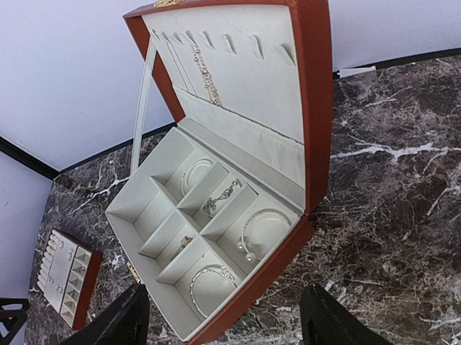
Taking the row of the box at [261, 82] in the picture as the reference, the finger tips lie below it.
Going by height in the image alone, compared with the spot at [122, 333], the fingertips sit higher.
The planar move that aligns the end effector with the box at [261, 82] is 1.0 inches right and 2.9 inches up.
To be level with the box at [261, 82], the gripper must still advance 4.5 inches.
